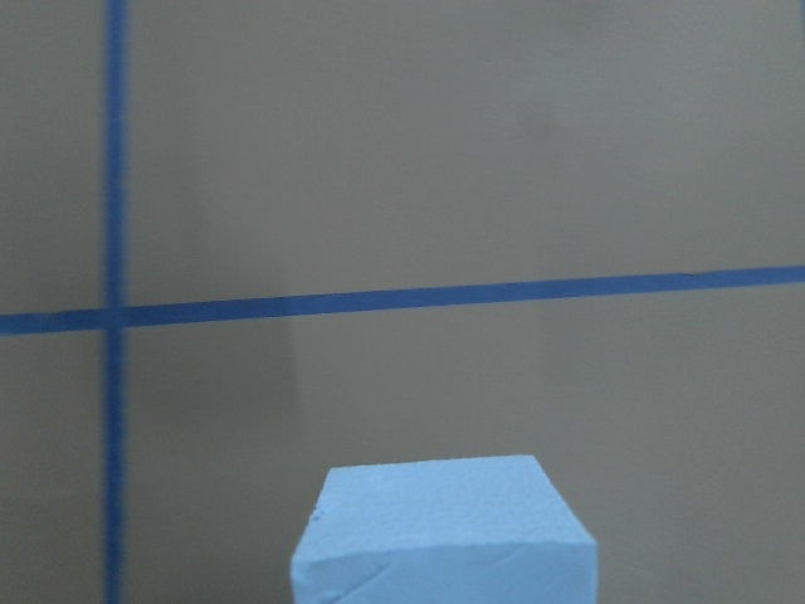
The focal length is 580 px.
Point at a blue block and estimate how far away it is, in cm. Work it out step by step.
Pixel: (454, 531)
Endpoints: (306, 529), (584, 529)
Apparent size = 584 - 306 = 278 px
Actual size ≈ 6.1 cm
Depth = focal length * actual size / apparent size = 580 * 6.1 / 278 = 12.7 cm
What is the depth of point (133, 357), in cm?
28.2
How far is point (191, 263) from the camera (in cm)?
28.9
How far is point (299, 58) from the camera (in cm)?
30.3
